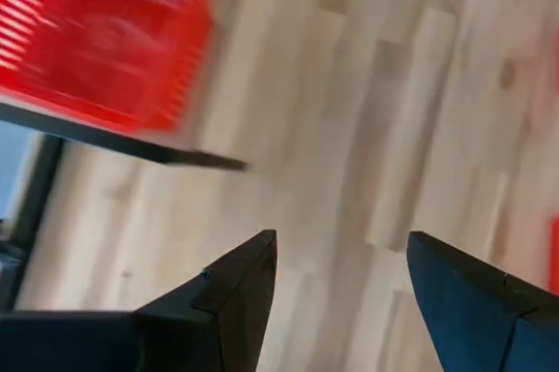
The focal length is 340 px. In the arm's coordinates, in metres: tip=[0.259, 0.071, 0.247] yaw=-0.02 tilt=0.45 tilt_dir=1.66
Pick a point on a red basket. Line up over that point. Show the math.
Red basket: pixel (93, 58)
Where the gripper would land: (341, 230)
Error right in the picture ≈ -0.179 m
Error up in the picture ≈ 0.127 m
Picture right, in the arm's axes = (cos(yaw), sin(yaw)) = (cos(-0.02), sin(-0.02)) = (1.000, -0.020)
Picture up, in the arm's axes = (-sin(yaw), cos(yaw)) = (0.020, 1.000)
Move = error right × picture right + error up × picture up = -0.179 × (1.000, -0.020) + 0.127 × (0.020, 1.000) = (-0.176, 0.131) m
New position = tip + move = (0.259, 0.071) + (-0.176, 0.131) = (0.083, 0.202) m
Distance to move = √((-0.176)² + 0.131²) = 0.219 m
Lined up to begin with (within 0.02 m)? 0.219 ≥ 0.02, so no
